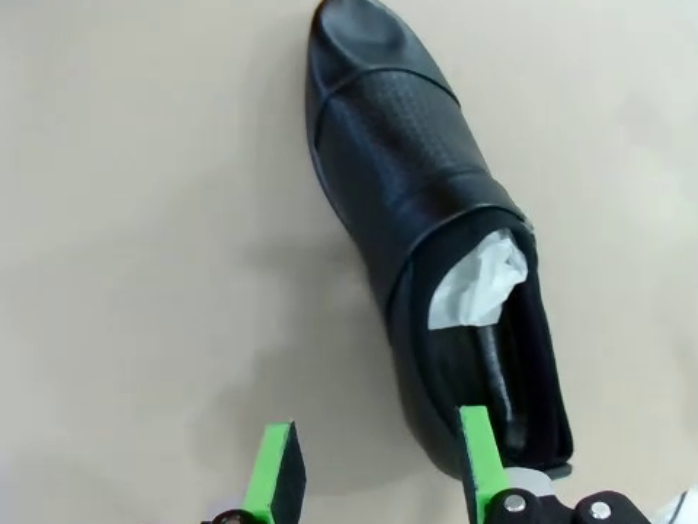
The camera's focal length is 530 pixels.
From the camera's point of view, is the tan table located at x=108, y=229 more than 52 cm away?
Nope.
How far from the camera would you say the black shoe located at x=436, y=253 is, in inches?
8.2 in.
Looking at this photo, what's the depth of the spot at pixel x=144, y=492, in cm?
25.8 cm.
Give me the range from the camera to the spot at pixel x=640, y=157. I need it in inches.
13.2 in.
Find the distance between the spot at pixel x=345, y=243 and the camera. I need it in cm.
29.0 cm.
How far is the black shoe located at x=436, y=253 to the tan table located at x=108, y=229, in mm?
176 mm.
